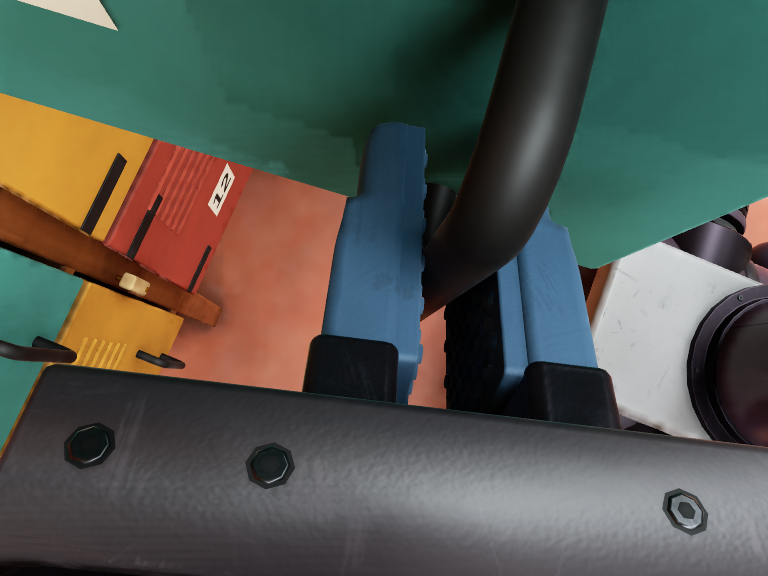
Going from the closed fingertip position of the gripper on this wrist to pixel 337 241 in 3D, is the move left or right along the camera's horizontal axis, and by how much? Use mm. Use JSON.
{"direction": "left", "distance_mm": 18}

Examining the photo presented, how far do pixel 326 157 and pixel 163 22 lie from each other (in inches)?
2.30

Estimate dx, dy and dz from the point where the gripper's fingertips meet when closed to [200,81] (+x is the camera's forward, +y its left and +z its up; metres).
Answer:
(0.014, 0.053, 0.030)

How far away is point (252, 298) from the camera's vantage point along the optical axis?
1.217 metres

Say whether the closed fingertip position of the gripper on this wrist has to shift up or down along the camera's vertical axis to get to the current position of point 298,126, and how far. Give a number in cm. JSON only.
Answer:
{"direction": "up", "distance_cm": 2.3}

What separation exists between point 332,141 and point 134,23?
5.2 cm

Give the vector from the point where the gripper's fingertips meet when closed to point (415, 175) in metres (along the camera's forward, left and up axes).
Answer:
(-0.024, 0.006, 0.002)

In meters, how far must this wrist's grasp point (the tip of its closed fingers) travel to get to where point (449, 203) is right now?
0.038

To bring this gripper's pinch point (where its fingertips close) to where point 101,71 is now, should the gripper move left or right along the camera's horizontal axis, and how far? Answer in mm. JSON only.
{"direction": "left", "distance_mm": 81}

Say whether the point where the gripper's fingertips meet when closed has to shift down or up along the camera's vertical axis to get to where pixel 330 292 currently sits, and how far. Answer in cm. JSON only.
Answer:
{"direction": "down", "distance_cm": 1.8}

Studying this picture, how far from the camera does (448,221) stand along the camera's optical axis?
7.6 cm

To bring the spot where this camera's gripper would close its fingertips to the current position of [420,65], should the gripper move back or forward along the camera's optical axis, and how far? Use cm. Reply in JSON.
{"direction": "back", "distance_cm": 2.0}

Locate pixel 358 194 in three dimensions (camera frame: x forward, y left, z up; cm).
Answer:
(10.4, 0.4, 1.6)

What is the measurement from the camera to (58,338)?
549 millimetres

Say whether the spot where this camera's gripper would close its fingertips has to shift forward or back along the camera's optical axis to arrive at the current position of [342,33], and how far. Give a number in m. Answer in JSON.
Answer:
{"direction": "back", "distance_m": 0.023}

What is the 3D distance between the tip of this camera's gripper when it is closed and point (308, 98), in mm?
37

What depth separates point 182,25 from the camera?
0.120 metres

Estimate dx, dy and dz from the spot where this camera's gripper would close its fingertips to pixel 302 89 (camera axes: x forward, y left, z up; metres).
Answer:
(0.003, 0.028, 0.025)

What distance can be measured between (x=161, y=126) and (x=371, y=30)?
4.06 inches

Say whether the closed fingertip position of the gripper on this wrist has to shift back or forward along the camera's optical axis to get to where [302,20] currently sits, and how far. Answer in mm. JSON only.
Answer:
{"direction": "back", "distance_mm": 23}
